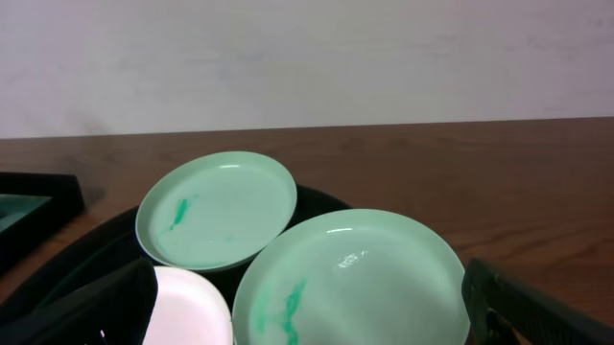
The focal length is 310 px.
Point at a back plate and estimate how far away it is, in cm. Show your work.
Location: (219, 211)
Edges: (137, 238), (295, 186)
Span in the image = √((295 − 137)² + (238 − 186)²) = 166 px
True span ≈ 18.2 cm
Depth = focal length × true span / span in the image = 310 × 18.2 / 166 = 34.0 cm
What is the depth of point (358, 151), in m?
0.515
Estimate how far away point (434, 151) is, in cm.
49.4
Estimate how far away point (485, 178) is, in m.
0.420
